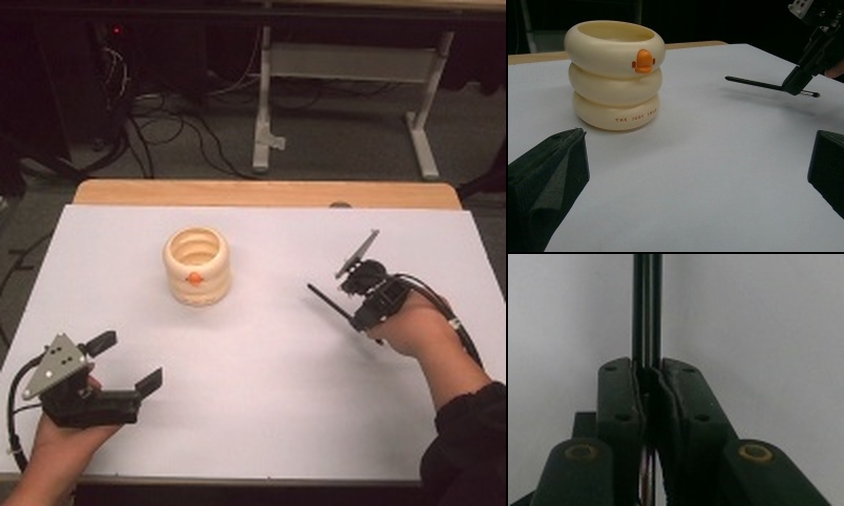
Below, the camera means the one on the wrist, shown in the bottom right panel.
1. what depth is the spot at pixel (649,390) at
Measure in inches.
It's roughly 3.8 inches from the lens.
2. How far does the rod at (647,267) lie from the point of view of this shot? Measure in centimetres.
It's roughly 9.1 centimetres from the lens.
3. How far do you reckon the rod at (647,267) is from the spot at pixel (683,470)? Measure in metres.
Just about 0.046 metres.
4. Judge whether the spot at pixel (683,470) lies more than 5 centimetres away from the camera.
Yep.
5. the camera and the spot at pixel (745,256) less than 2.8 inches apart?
Nope.
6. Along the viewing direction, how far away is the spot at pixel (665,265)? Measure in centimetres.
12.8 centimetres from the camera.
